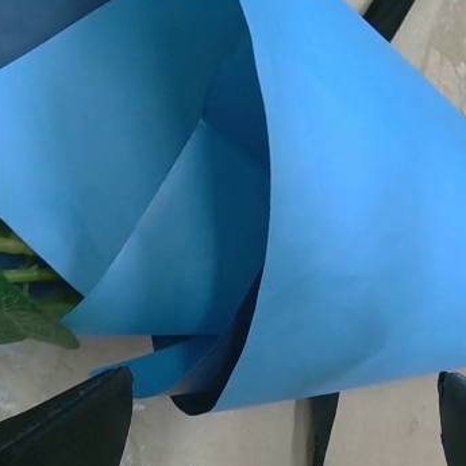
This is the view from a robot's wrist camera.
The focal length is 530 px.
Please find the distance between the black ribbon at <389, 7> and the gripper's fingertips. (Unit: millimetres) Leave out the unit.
212
